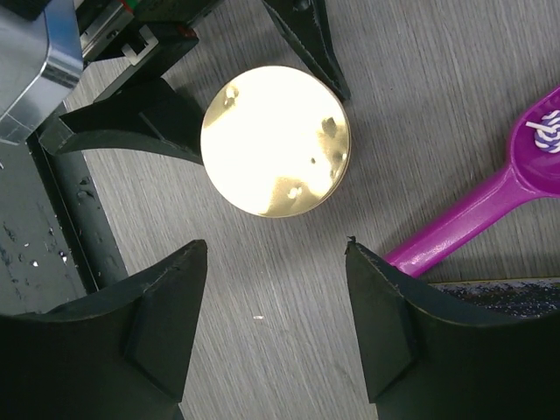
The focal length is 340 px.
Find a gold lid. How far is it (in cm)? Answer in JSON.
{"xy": [275, 137], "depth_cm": 18.2}
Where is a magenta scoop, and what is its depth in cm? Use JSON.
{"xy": [529, 175], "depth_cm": 19.9}
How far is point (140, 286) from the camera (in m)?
0.092
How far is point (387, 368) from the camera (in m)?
0.092
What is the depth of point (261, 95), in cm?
17.9
